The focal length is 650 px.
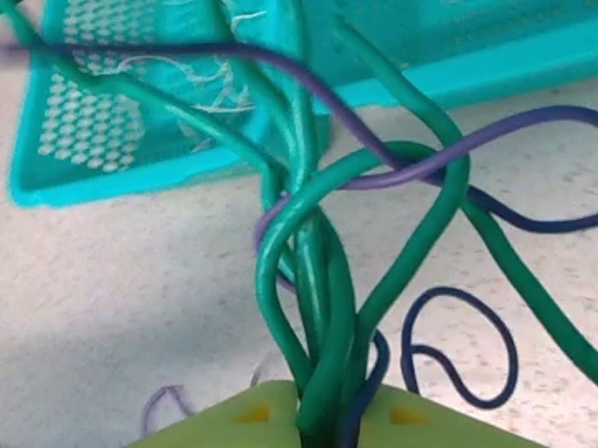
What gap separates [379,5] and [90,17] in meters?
0.281

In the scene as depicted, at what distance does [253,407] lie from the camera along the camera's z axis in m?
0.084

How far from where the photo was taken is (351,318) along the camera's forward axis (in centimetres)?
9.0

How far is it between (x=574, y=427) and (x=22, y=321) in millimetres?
507

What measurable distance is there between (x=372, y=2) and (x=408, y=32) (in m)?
0.035

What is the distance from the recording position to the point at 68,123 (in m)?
0.527

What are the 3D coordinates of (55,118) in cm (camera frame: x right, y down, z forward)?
(-19.5, -8.5, 51.9)

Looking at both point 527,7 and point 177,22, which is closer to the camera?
point 527,7

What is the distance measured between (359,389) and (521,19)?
13.69 inches

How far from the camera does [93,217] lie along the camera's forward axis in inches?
23.69

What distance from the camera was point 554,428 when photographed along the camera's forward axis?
0.322m

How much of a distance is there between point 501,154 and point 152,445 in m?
0.331

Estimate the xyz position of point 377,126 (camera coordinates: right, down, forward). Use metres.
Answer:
(0.053, -0.065, 0.428)

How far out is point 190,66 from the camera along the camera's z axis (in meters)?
0.554

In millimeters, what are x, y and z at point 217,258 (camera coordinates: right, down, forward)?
(-61, 25, 492)

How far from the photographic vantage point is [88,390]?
546 millimetres

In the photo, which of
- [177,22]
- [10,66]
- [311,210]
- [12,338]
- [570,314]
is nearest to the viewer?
[311,210]

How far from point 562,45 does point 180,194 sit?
1.154ft

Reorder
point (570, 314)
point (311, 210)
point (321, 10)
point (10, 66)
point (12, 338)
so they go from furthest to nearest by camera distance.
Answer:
point (10, 66) > point (12, 338) > point (321, 10) > point (570, 314) > point (311, 210)

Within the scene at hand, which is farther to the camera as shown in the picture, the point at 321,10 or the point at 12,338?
the point at 12,338

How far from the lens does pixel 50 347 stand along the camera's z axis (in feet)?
1.946

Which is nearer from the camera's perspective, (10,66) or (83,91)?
(83,91)

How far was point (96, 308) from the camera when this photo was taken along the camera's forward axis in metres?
0.567
